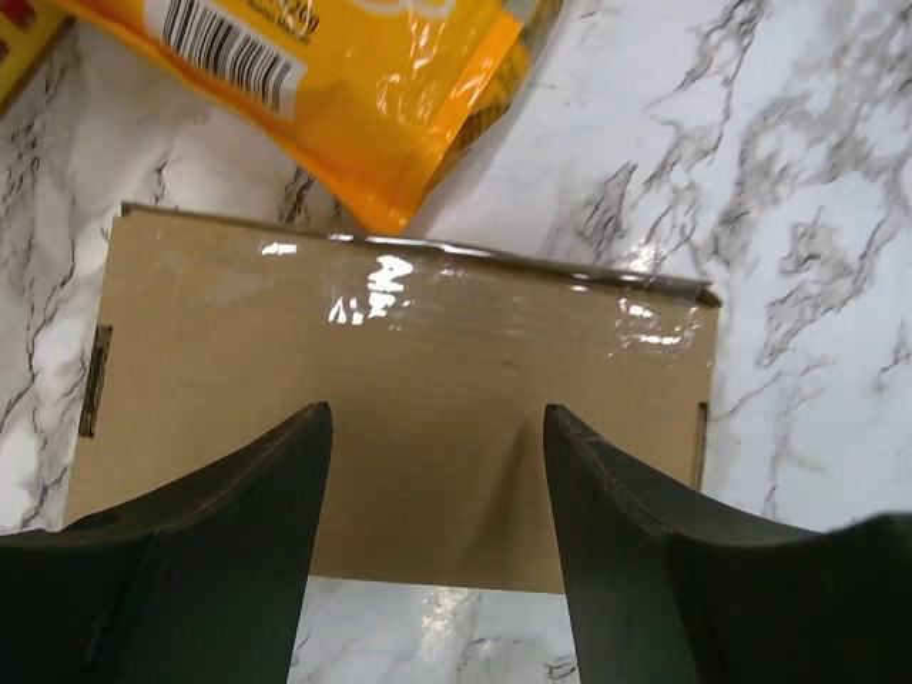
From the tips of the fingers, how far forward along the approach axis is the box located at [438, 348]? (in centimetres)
2.2 centimetres
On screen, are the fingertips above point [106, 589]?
yep
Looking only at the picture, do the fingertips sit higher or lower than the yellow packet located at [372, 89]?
lower
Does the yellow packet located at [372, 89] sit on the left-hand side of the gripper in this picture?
yep
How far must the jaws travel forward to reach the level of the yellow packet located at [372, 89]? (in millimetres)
72 millimetres
